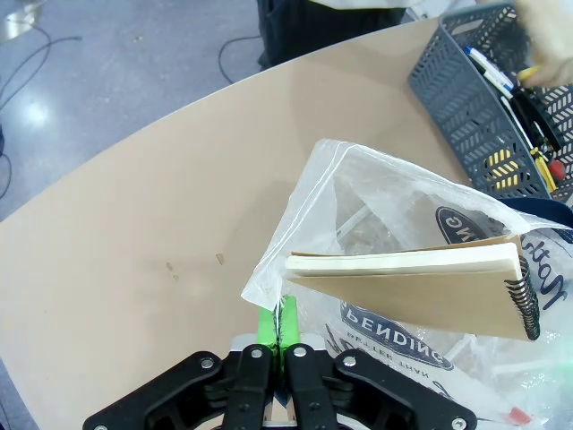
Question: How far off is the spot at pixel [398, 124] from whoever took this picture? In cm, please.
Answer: 40.4 cm.

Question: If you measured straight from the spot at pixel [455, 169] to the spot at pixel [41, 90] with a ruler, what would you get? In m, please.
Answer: 1.927 m.

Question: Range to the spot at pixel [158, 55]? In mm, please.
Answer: 1395 mm.

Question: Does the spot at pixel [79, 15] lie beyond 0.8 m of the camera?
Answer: Yes.

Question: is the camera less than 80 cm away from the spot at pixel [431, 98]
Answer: Yes.

